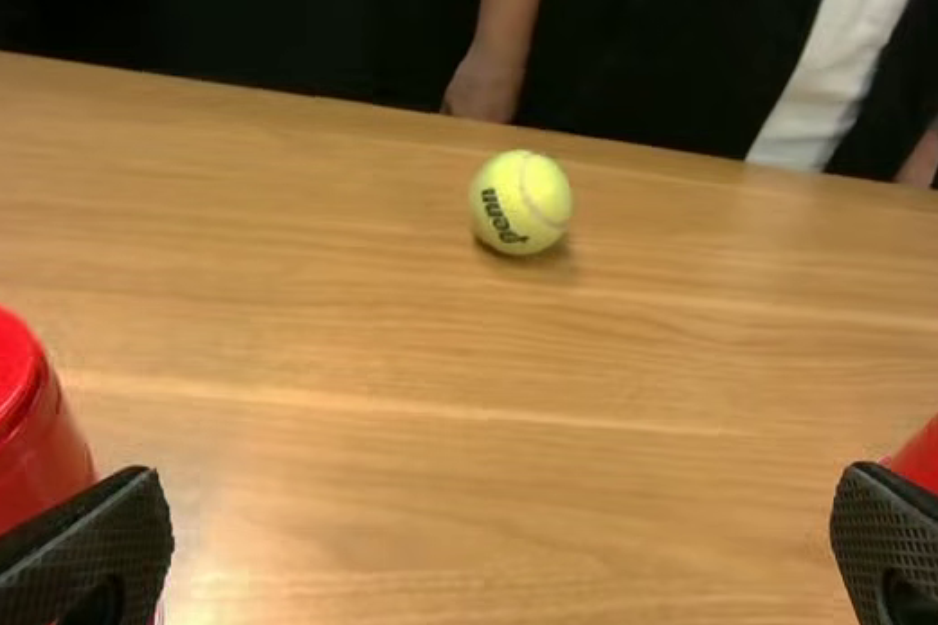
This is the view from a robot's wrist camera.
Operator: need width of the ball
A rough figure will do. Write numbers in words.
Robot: Six centimetres.
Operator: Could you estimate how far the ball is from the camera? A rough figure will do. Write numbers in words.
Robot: Forty-one centimetres.
